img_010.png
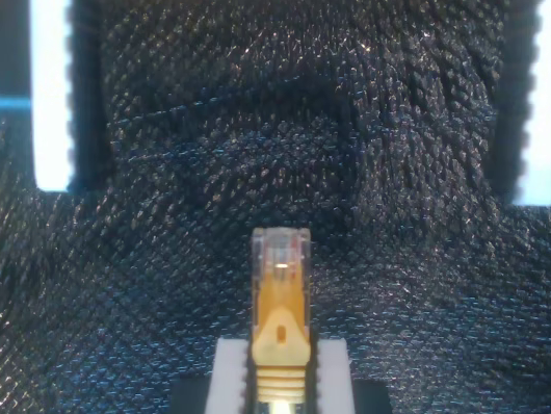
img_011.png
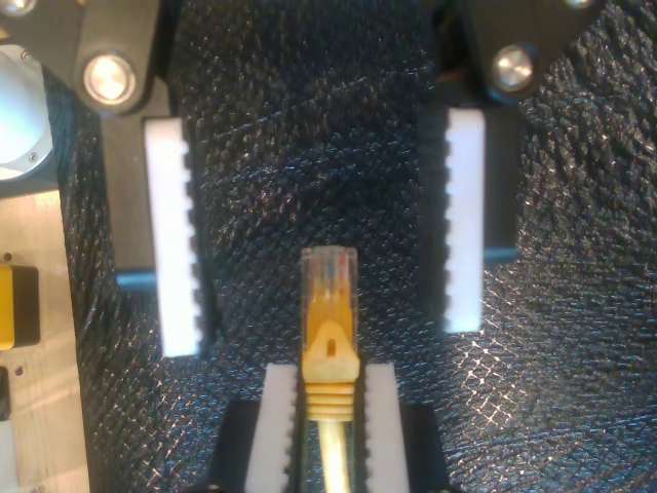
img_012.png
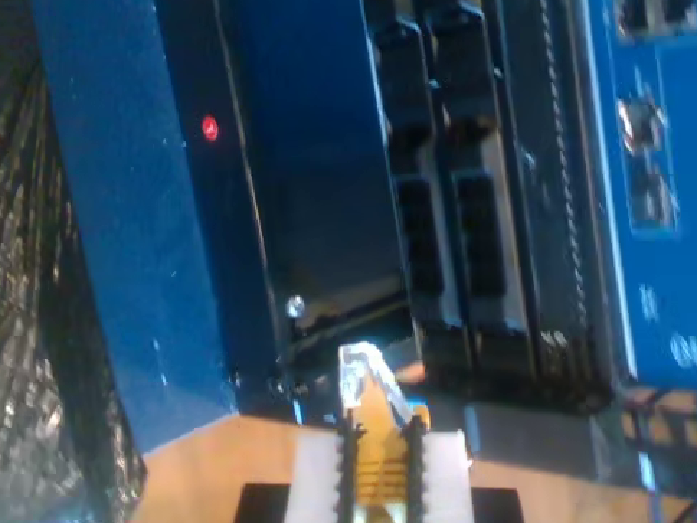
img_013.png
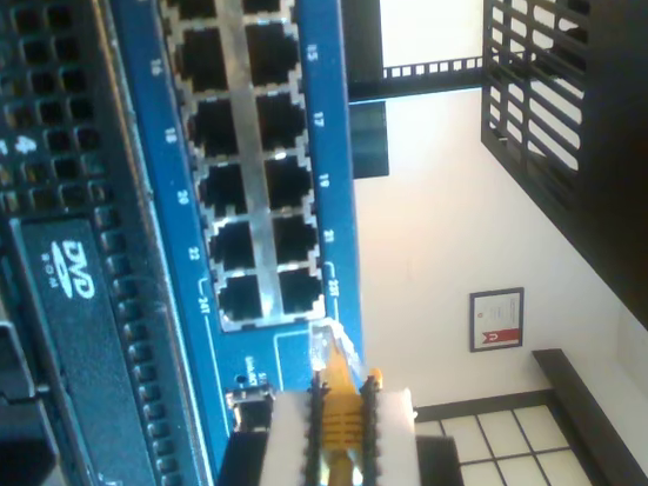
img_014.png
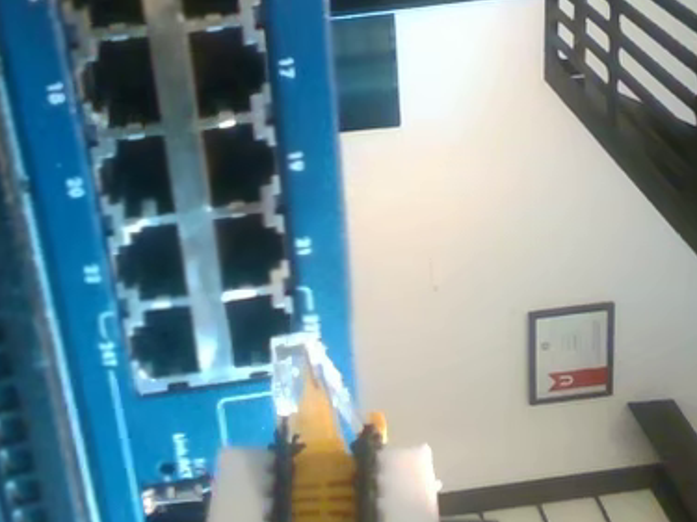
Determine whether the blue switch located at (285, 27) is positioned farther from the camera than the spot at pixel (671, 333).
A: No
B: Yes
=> A: No
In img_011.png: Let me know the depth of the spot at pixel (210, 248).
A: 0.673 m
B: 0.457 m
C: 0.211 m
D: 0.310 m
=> B: 0.457 m
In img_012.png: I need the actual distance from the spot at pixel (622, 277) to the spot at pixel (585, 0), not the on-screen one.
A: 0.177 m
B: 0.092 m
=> B: 0.092 m
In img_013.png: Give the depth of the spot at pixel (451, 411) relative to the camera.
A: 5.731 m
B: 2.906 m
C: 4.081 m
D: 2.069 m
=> C: 4.081 m
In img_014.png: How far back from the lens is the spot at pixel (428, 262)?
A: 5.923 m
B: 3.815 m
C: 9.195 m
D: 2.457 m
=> B: 3.815 m
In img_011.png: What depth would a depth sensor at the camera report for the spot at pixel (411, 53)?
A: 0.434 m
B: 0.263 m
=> A: 0.434 m
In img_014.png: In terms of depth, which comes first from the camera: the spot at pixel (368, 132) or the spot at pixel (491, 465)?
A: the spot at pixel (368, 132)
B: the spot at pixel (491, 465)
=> A: the spot at pixel (368, 132)
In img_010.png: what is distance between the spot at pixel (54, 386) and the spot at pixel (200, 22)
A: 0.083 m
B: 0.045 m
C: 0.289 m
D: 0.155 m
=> C: 0.289 m
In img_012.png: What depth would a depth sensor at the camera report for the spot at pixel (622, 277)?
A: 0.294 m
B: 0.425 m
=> A: 0.294 m
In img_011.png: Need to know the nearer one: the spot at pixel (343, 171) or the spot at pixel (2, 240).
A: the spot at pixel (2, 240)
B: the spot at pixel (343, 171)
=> B: the spot at pixel (343, 171)
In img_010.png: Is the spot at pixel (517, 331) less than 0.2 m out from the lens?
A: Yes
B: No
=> B: No
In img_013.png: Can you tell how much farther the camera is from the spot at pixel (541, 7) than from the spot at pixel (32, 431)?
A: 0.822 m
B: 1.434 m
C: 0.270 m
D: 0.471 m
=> C: 0.270 m
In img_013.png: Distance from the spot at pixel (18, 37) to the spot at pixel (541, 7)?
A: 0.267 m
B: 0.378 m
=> B: 0.378 m
